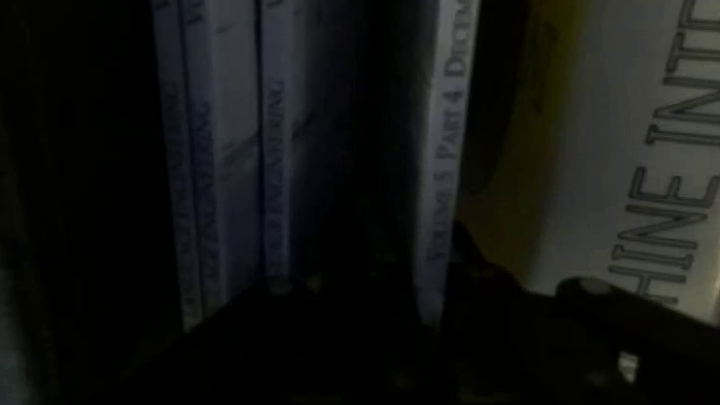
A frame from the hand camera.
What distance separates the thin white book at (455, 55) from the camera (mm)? 102
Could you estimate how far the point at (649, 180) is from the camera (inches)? 5.7
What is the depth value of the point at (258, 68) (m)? 0.106
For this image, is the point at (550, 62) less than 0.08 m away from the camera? no
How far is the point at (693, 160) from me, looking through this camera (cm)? 14.1
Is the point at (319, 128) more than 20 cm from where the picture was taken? no
